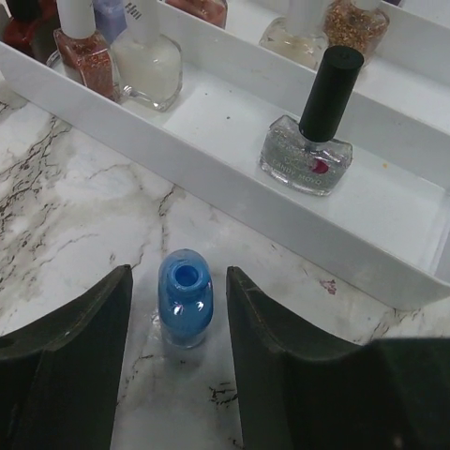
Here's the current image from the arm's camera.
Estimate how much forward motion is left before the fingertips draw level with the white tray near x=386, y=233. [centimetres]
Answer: 3.5
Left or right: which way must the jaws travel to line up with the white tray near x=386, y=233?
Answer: right
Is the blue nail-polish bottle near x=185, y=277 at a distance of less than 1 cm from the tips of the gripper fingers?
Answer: no
